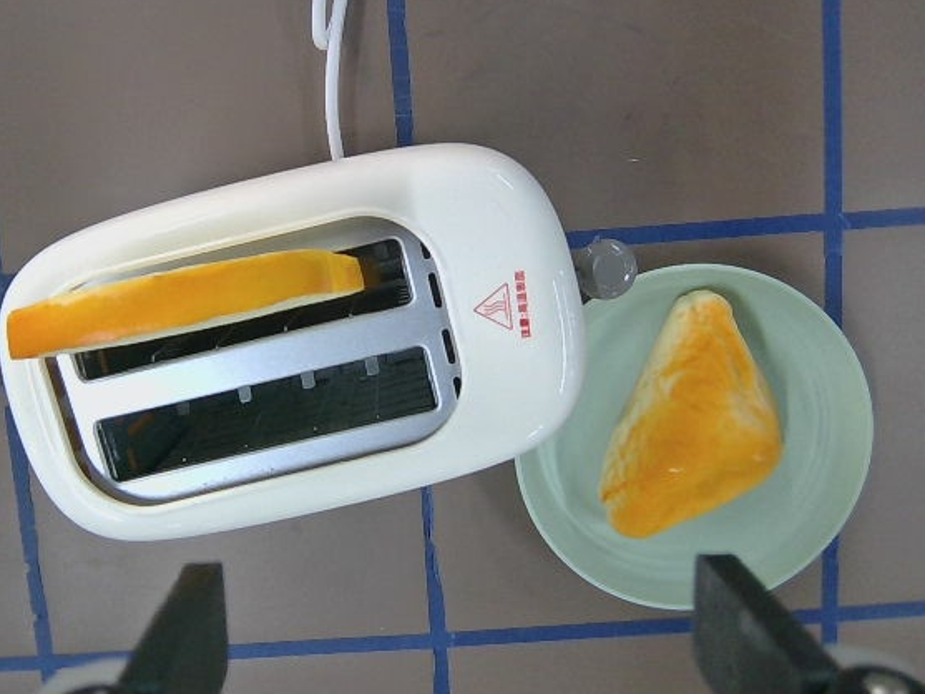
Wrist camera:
The toaster — how wide is it in reality in meters?
The real-world width of the toaster is close to 0.129m.

Depth of the toaster from the viewer in meters?
The camera sees the toaster at a depth of 0.329m.

Actual length of the toaster, please. [meters]
Measured along its longest side, the toaster is about 0.219m.

